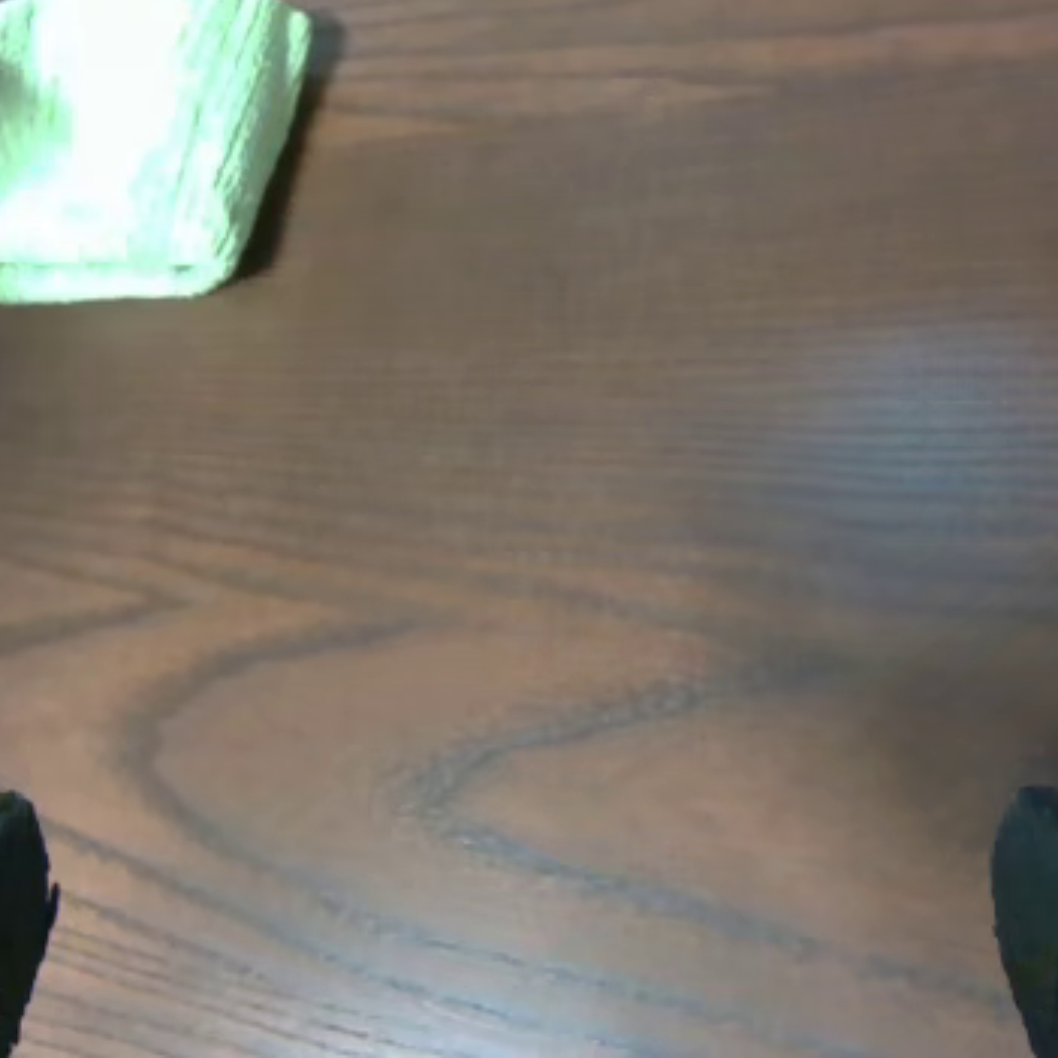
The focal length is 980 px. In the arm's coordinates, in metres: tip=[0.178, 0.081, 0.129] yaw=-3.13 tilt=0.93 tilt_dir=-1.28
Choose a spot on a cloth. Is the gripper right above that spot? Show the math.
Cloth: pixel (128, 79)
Where the gripper would land: (729, 936)
Gap right in the image ≈ -0.185 m
Gap up in the image ≈ 0.288 m
Image right, in the arm's axes = (cos(yaw), sin(yaw)) = (cos(-3.13), sin(-3.13)) = (-1.000, -0.012)
Image up, in the arm's axes = (-sin(yaw), cos(yaw)) = (0.012, -1.000)
Move = gap right × image right + gap up × image up = -0.185 × (-1.000, -0.012) + 0.288 × (0.012, -1.000) = (0.188, -0.286) m
Goal = tip + move = (0.178, 0.081) + (0.188, -0.286) = (0.366, -0.205) m
Distance to move = √(0.188² + (-0.286)²) = 0.342 m
Lined up (within 0.02 m)? 0.342 ≥ 0.02, so no
